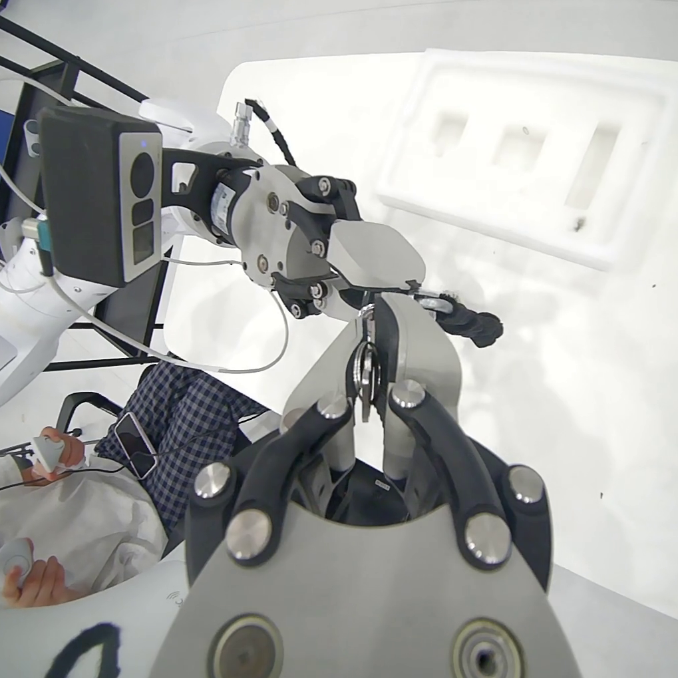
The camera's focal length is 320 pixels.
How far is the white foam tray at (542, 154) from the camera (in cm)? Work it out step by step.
Real span ≈ 31.4 cm
Edge pixels: (404, 105), (650, 180)
Span in the image = √((650 − 404)² + (180 − 105)²) = 257 px
Distance from the camera = focal length × real span / span in the image = 320 × 31.4 / 257 = 39.1 cm
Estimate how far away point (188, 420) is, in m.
0.710
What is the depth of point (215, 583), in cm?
5.1
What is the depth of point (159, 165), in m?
0.146
